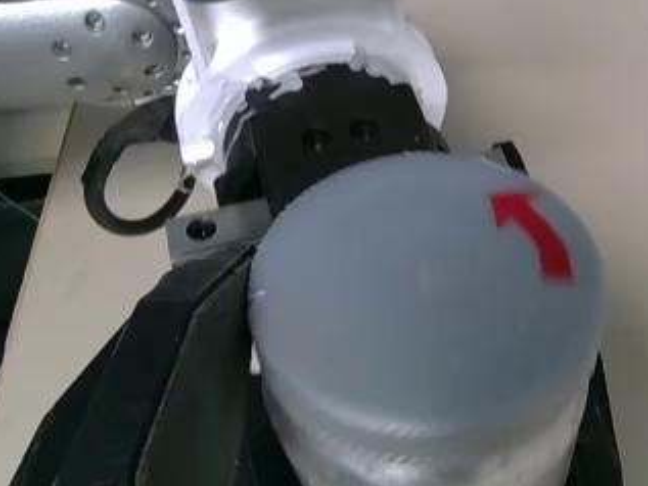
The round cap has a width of 0.048 metres.
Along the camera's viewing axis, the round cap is 0.111 metres out.
